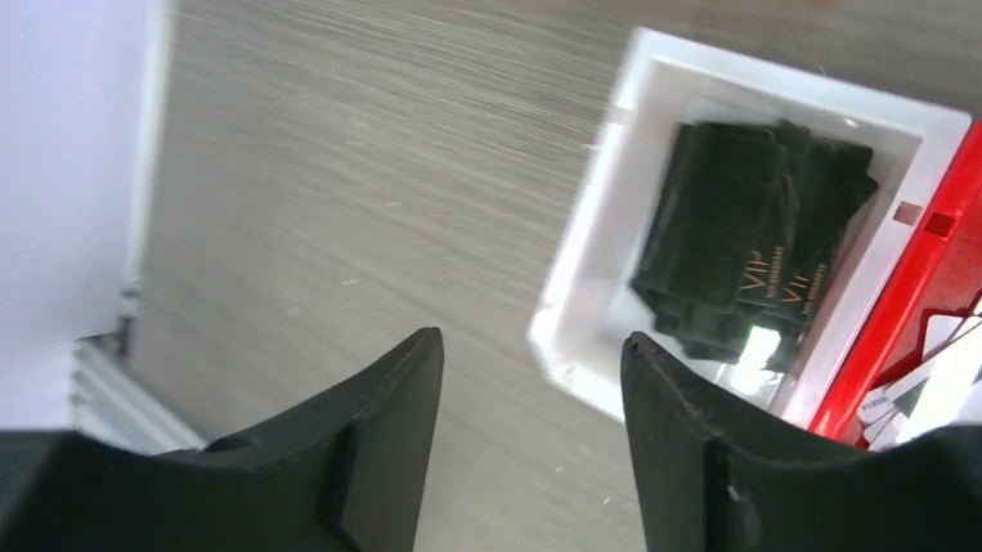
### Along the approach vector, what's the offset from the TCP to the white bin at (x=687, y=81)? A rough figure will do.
Projected onto the approach axis, the distance from the fingertips to the white bin at (x=687, y=81) comes to 13 cm.

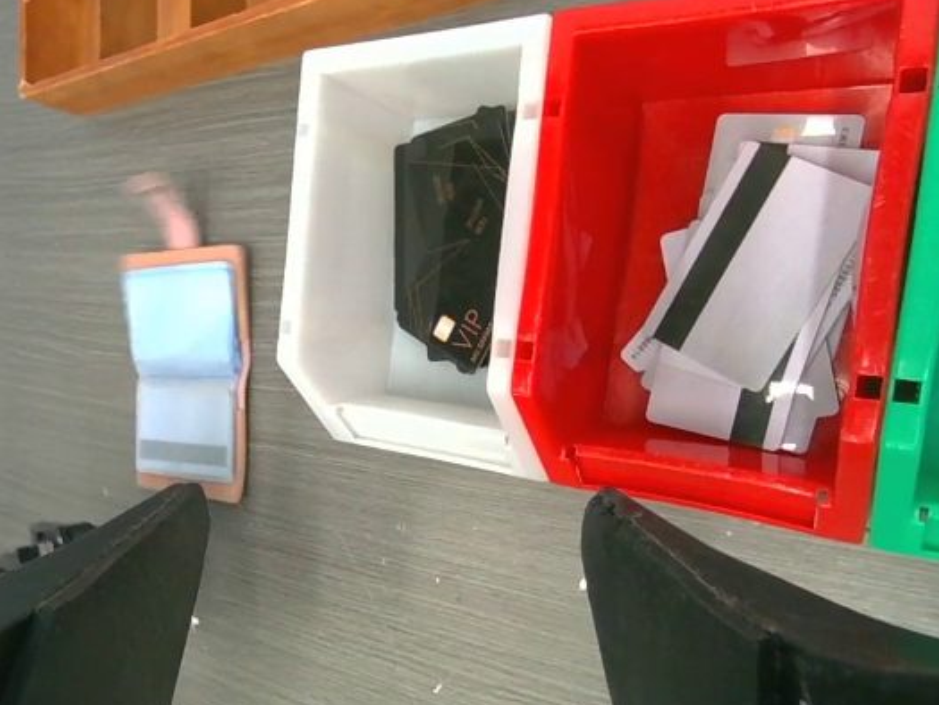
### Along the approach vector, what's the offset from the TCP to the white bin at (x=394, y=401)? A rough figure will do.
Projected onto the approach axis, the distance from the fingertips to the white bin at (x=394, y=401) comes to 17 cm.

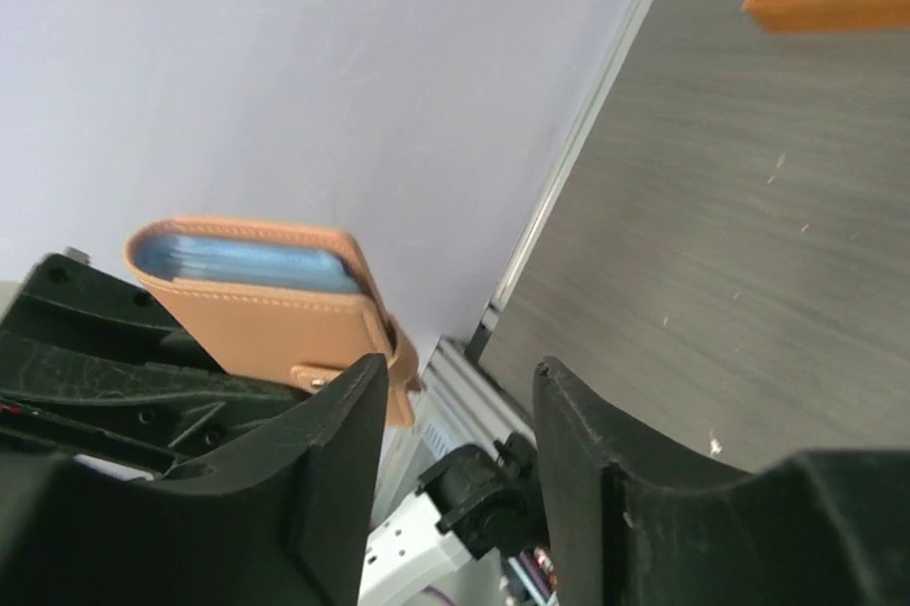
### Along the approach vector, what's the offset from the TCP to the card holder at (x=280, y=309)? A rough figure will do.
Projected onto the approach axis, the distance from the fingertips to the card holder at (x=280, y=309) comes to 2 cm.

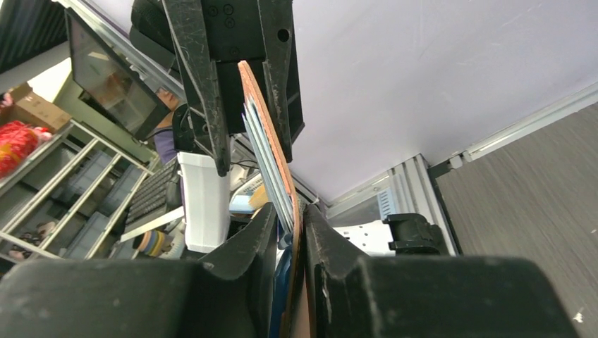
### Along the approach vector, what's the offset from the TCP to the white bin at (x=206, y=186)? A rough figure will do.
Projected onto the approach axis, the distance from the fingertips to the white bin at (x=206, y=186) comes to 14 cm.

